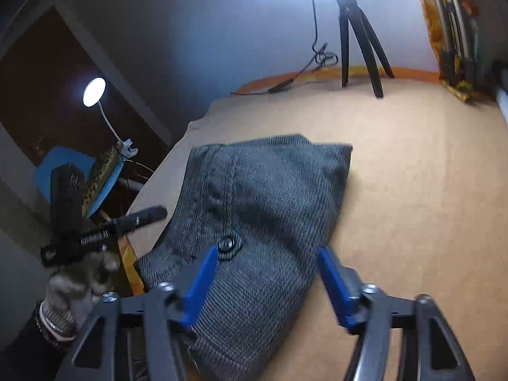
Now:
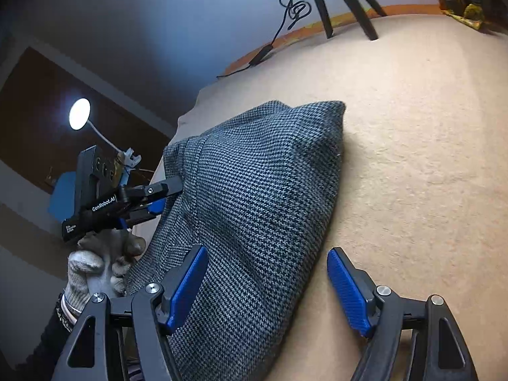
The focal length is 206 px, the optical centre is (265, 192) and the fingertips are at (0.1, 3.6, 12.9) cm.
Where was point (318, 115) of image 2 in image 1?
[336, 153]
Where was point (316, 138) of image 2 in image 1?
[334, 169]
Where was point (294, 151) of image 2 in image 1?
[324, 175]
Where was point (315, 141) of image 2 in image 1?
[333, 171]
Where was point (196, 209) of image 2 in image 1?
[232, 204]
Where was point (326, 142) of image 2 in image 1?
[340, 173]
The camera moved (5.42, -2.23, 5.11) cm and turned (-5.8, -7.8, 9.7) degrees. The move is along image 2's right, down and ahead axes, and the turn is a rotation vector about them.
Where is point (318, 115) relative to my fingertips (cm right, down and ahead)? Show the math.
In image 1: (336, 153)
Lens distortion: too large to triangulate
Depth ≈ 12.6 cm
Right of the camera ≈ 3.5 cm
Down from the camera ≈ -5.1 cm
Offset = (right, down, depth) - fingertips = (3.5, -5.1, 12.6) - (0.1, 3.6, 12.9) = (3.4, -8.7, -0.3) cm
Would the fingertips close on that exact spot? no
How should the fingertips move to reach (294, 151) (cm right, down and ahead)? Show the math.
In image 1: (324, 175)
Lens distortion: small
Without the rotation = (324, 175) rotated by (5.8, 7.8, -9.7) degrees = (351, 140)
Shift in x = 351 - 294 = 57 px
Pixels from centre = 351 - 265 = 86 px
Depth = (focal length * move right - pixels from centre * move ahead) / shift = (206 * 5.42 - 86 * 5.11) / 57 = (1116.52 - 439.46) / 57 = 677.06 / 57 = 11.9 cm
Right of the camera ≈ 1.8 cm
Down from the camera ≈ -2.5 cm
Offset = (right, down, depth) - fingertips = (1.8, -2.5, 11.9) - (0.1, 3.6, 12.9) = (1.7, -6.1, -1.0) cm
Would the fingertips close on that exact spot? no
